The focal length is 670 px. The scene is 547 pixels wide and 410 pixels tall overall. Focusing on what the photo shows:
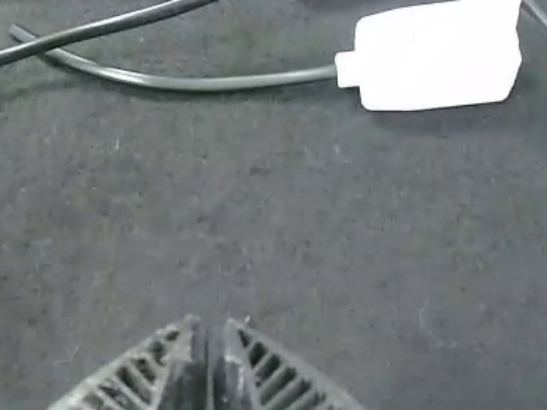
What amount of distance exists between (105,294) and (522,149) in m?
0.137

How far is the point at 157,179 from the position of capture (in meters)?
0.220

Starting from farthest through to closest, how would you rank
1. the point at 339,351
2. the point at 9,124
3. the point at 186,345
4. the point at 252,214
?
the point at 9,124, the point at 252,214, the point at 339,351, the point at 186,345

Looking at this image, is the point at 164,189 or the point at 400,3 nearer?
the point at 164,189

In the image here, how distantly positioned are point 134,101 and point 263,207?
0.063 meters

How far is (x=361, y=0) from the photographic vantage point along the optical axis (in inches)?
9.79

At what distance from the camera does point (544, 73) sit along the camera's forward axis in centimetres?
22.8

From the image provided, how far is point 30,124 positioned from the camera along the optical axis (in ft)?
0.770

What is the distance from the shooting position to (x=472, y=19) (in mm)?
209

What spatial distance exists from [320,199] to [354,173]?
0.047 feet

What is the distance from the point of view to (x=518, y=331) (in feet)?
0.615

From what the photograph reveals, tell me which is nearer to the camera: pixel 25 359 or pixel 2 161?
pixel 25 359

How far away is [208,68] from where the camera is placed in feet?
0.787

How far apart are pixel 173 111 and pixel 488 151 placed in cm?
10.5

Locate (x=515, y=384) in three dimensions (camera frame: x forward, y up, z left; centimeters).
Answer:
(18.1, -4.8, -6.5)

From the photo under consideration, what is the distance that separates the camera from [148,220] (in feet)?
0.698

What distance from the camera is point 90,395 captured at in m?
0.103

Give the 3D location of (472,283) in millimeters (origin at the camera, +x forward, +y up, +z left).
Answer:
(195, -23, -58)

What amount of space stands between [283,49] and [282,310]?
0.319 feet

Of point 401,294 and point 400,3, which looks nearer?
point 401,294

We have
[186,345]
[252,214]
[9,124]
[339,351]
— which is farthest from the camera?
[9,124]

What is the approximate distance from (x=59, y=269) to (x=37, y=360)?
0.096 feet

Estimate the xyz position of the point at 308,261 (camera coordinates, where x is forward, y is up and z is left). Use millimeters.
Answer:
(202, -17, -11)
